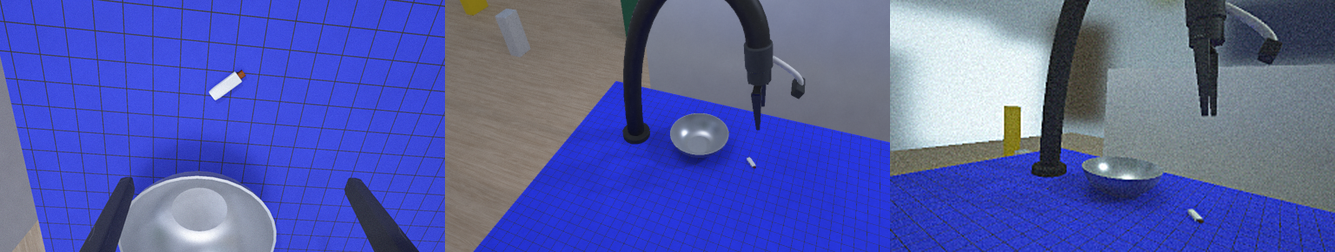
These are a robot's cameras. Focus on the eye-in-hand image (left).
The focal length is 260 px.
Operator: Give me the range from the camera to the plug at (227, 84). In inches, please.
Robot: About 11.0 in from the camera.
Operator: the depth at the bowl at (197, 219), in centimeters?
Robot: Approximately 35.5 cm.
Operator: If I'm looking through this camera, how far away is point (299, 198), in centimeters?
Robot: Somewhere near 35.2 cm.
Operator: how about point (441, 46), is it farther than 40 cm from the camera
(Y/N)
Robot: N
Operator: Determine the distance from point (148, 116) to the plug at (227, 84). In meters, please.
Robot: approx 0.097 m
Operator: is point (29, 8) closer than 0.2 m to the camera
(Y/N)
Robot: N
